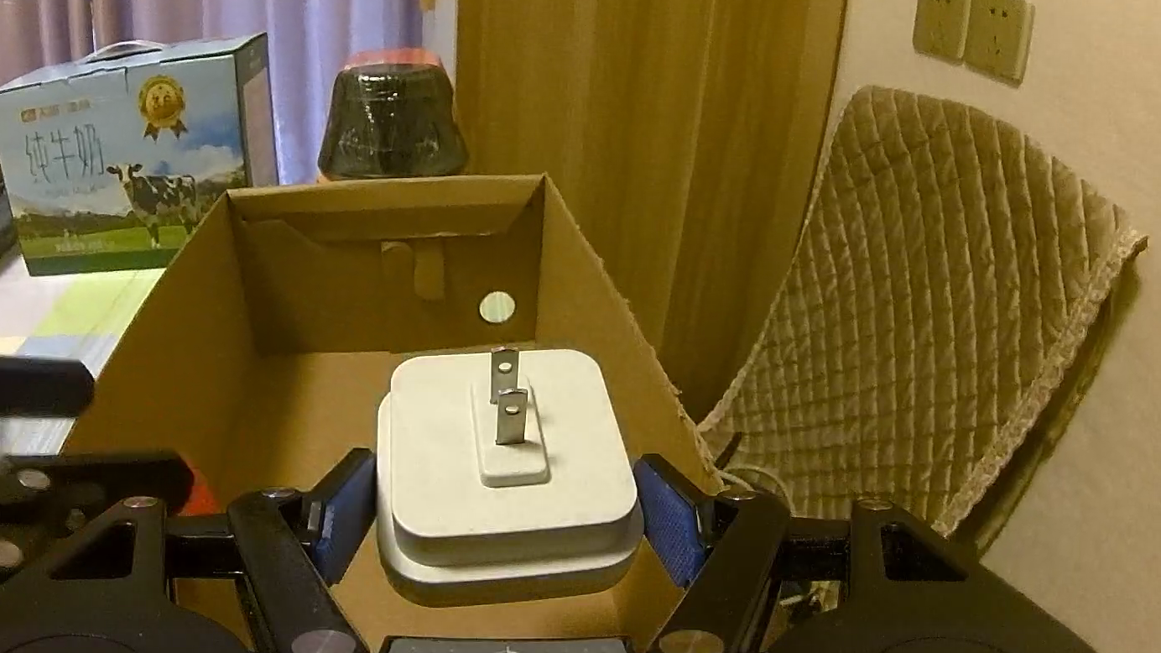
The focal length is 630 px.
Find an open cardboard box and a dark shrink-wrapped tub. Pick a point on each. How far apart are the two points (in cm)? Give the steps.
Open cardboard box: at (593, 272), depth ≈ 29.9 cm
Dark shrink-wrapped tub: at (392, 129), depth ≈ 46.7 cm
Offset across the image ≈ 17.8 cm
Depth offset = 46.7 - 29.9 = 16.8 cm
Distance = sqrt(offset across the image^2 + depth offset^2) = sqrt(17.8^2 + 16.8^2) = 24.5 cm
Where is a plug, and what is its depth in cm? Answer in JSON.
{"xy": [505, 490], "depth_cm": 11.9}
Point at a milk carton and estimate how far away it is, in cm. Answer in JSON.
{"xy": [132, 154], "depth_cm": 47.9}
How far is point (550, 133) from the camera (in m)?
0.710
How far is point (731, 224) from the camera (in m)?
0.820
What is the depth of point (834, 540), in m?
0.082
